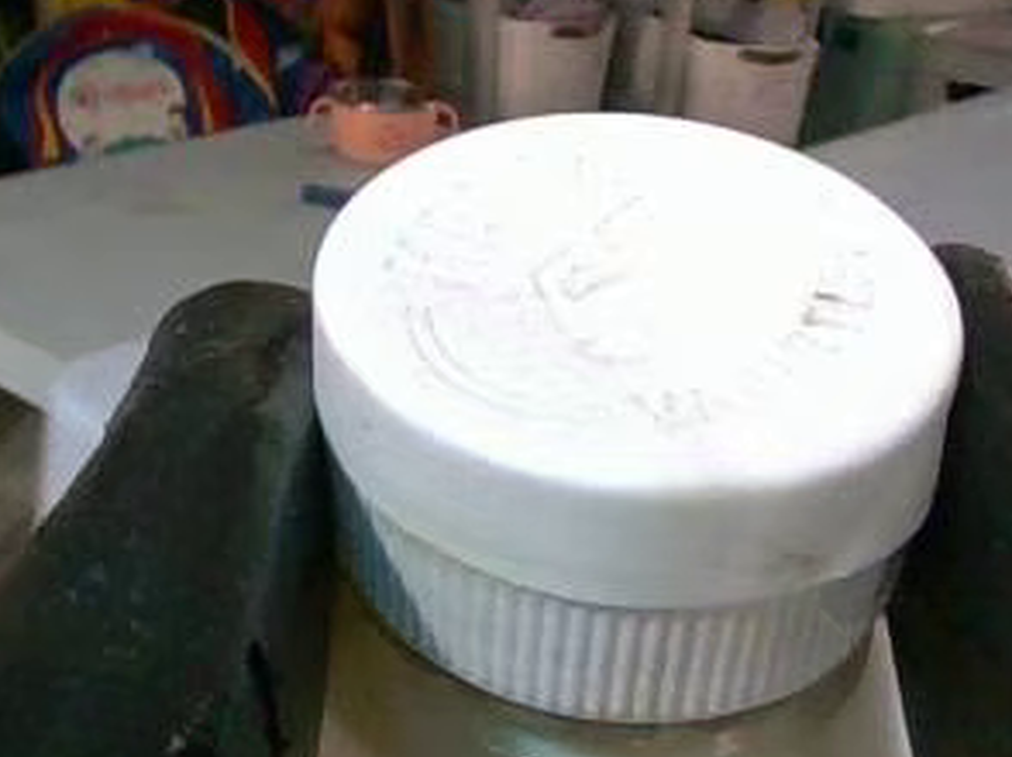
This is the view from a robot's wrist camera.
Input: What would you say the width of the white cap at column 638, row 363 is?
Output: It's about 32 millimeters across.
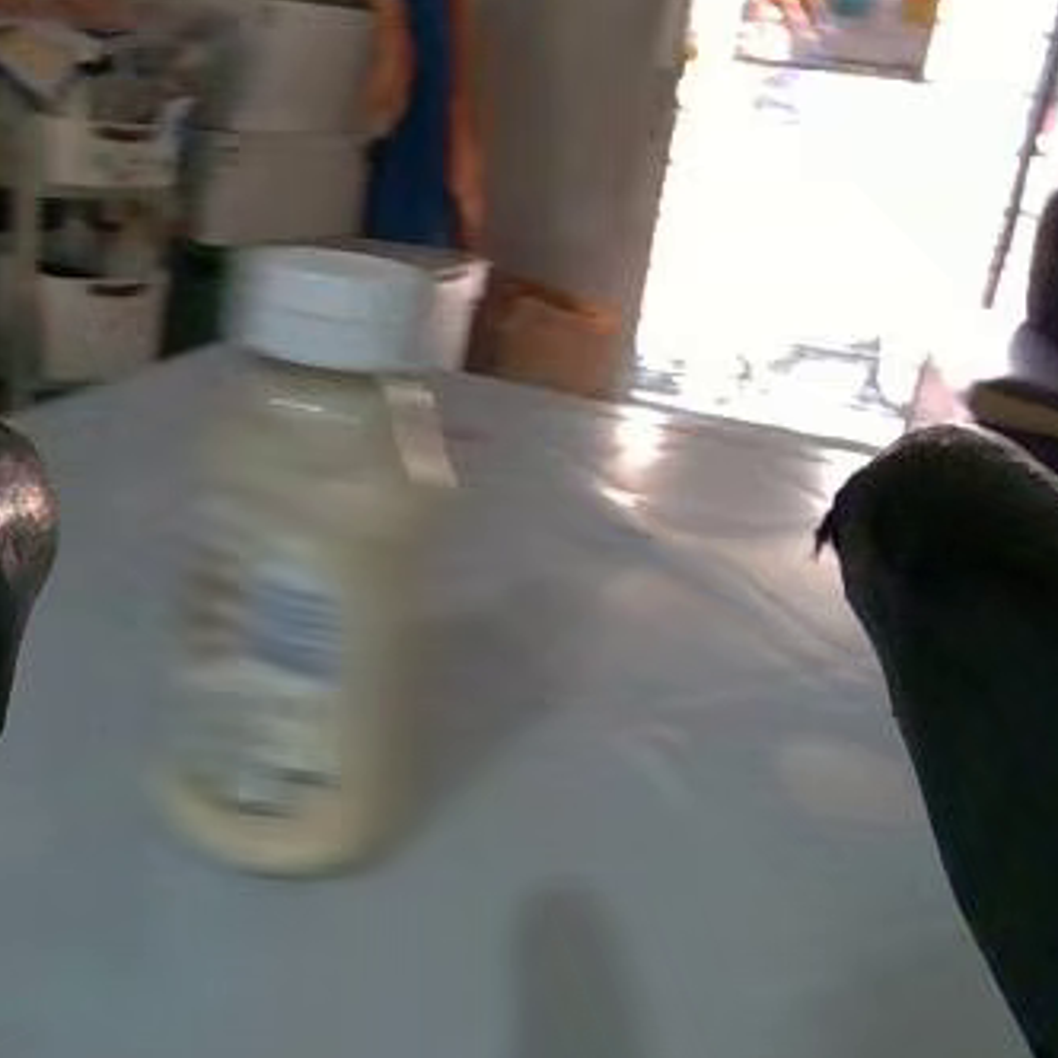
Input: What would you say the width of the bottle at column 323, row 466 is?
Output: It's about 47 millimeters across.
